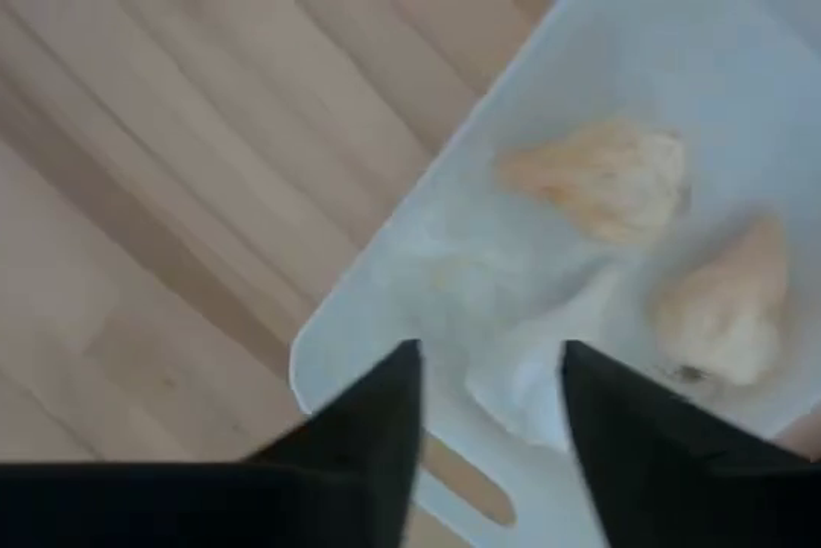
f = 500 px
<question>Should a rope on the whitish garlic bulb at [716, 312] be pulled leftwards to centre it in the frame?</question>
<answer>yes</answer>
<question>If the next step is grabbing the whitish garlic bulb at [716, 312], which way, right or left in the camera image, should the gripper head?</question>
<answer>right</answer>
